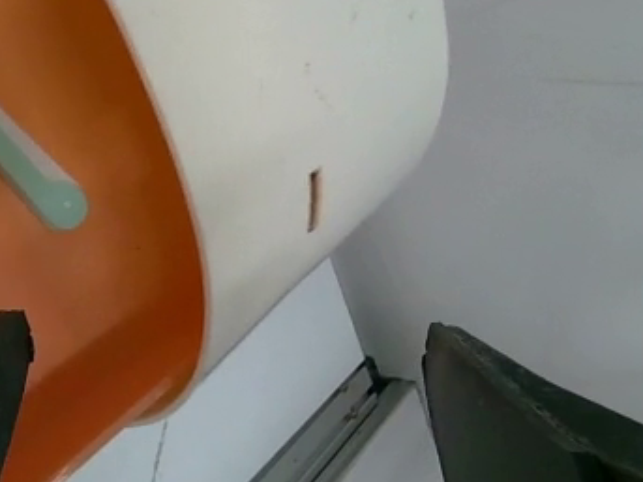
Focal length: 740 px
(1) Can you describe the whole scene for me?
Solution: A curved object, white on the outside and orange on the inside, fills the upper left, with a pale green rounded bar over the orange part. Dark gripper parts show at the left and right edges. Behind are plain pale surfaces and a grey metallic strip near the bottom.
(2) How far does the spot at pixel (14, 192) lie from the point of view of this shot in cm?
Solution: 21.8
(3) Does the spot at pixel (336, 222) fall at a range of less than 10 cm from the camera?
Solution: No.
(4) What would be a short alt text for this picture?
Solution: Wrist-camera view of an orange-and-white object
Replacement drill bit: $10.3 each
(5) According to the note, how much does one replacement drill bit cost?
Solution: $10.3
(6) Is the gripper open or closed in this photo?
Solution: Open
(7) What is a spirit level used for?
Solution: It is used to check whether a surface is perfectly horizontal or vertical.
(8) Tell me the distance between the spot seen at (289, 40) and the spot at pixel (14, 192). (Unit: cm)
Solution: 9.5
